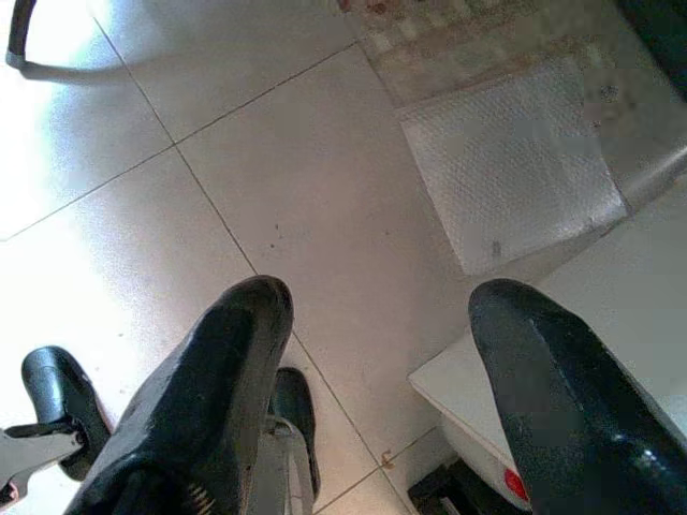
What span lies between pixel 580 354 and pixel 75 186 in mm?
697

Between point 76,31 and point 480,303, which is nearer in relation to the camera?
point 480,303

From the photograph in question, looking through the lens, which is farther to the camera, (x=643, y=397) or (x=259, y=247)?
(x=259, y=247)

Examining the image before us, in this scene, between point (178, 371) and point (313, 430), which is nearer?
point (178, 371)

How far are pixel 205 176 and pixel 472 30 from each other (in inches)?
19.22

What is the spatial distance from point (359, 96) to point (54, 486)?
707 millimetres

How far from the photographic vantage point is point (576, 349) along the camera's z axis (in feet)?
0.22

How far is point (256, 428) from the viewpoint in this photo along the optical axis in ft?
0.24

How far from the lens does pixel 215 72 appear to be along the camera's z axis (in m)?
0.64

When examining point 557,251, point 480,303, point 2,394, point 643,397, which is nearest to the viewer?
point 643,397

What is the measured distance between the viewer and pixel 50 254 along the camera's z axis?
0.60m

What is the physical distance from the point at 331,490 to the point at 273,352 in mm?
644

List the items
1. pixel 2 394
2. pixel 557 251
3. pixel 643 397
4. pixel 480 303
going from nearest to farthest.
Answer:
pixel 643 397 → pixel 480 303 → pixel 2 394 → pixel 557 251

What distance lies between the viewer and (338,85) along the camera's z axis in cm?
66.7

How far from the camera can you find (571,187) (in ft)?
2.33

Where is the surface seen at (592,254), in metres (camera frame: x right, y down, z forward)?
(0.388, -0.001, 0.678)

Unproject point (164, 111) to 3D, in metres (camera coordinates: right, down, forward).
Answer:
(-0.263, -0.211, 0.630)

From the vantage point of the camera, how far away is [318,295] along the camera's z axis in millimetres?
647

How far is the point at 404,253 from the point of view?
0.67m

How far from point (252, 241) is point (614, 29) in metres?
0.72

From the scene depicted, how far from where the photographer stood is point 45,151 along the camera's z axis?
0.61 meters

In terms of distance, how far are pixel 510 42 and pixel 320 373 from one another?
2.019 ft

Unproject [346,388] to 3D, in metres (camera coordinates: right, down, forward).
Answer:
(0.002, 0.199, 0.649)
